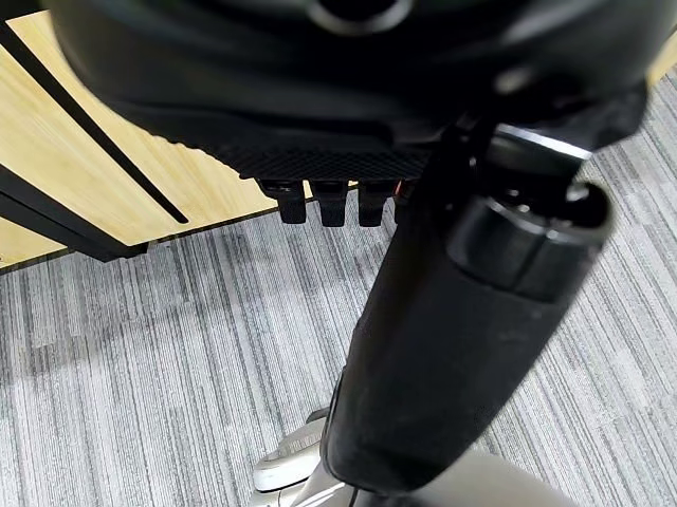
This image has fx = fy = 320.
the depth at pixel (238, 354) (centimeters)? about 67.1 centimeters
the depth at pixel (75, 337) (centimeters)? about 67.0 centimeters
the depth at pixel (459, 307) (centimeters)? about 5.9 centimeters
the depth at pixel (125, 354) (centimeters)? about 66.5 centimeters
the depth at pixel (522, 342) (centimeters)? about 6.1 centimeters
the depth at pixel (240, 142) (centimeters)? about 6.5 centimeters
